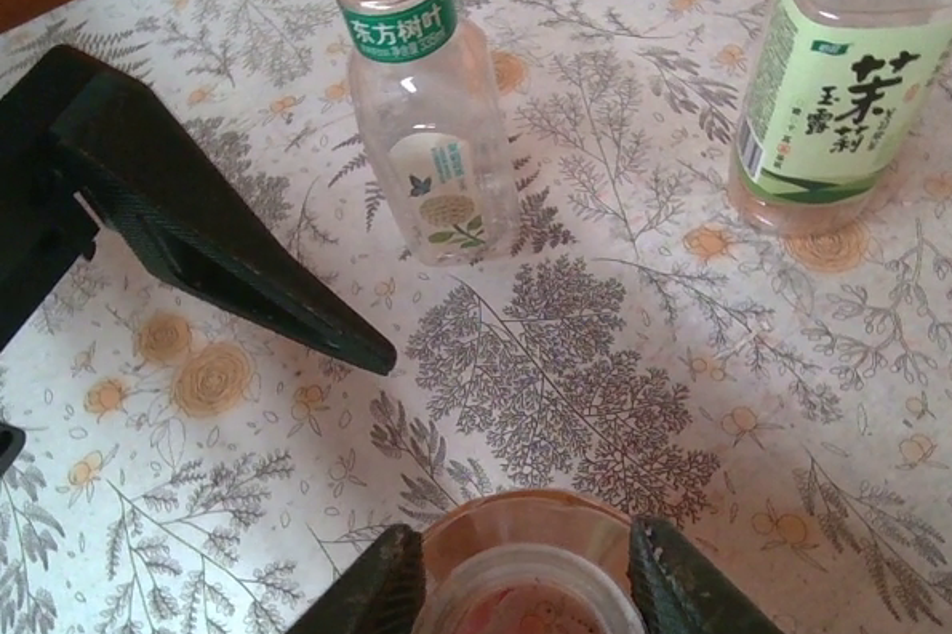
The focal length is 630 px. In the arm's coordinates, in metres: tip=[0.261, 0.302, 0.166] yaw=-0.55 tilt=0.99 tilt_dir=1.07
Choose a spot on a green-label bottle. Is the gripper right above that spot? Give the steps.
Green-label bottle: at (856, 82)
Going straight down, the gripper lands at: (527, 552)
Gap right in the image ≈ 0.115 m
Gap up in the image ≈ 0.166 m
Image right, in the arm's axes = (cos(yaw), sin(yaw)) = (cos(-0.55), sin(-0.55)) = (0.853, -0.523)
Image up, in the arm's axes = (-sin(yaw), cos(yaw)) = (0.523, 0.853)
Move = gap right * image right + gap up * image up = 0.115 * (0.853, -0.523) + 0.166 * (0.523, 0.853) = (0.185, 0.081) m
Target = tip + move = (0.261, 0.302) + (0.185, 0.081) = (0.446, 0.383) m
Distance to move = sqrt(0.185^2 + 0.081^2) = 0.202 m
Lined up (within 0.02 m)? 0.202 >= 0.02, so no
